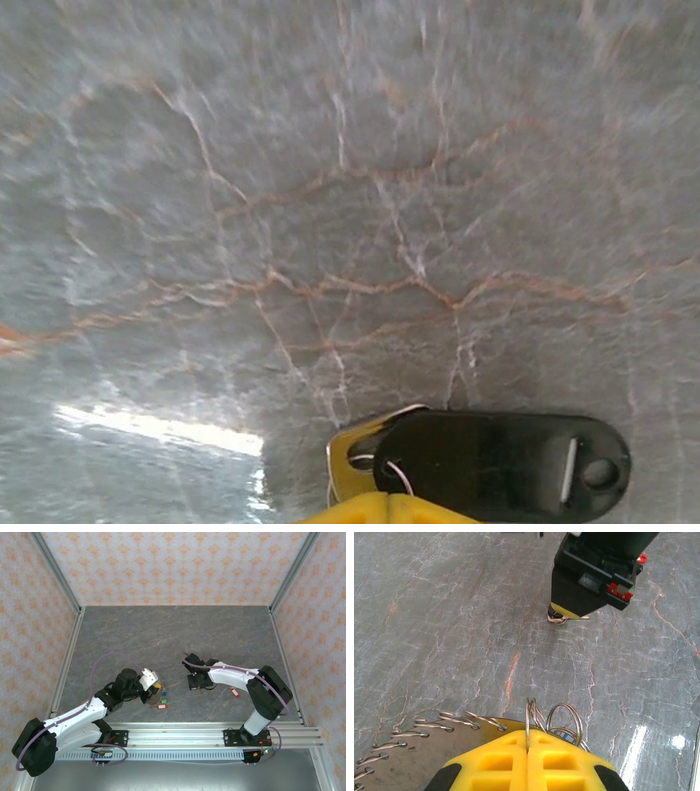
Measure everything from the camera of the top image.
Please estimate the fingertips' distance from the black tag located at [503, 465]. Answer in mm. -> Distance is 22 mm.
